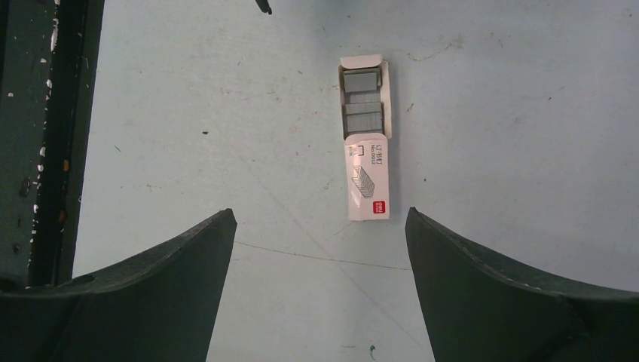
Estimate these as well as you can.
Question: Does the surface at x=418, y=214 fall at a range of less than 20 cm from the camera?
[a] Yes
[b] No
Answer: a

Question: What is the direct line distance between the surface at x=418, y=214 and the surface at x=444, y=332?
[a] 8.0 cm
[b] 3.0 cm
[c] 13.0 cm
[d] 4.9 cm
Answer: d

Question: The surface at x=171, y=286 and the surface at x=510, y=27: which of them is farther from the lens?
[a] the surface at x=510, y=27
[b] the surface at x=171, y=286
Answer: a

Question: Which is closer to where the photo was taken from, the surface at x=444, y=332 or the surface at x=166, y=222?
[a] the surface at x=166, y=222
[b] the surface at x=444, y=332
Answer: b

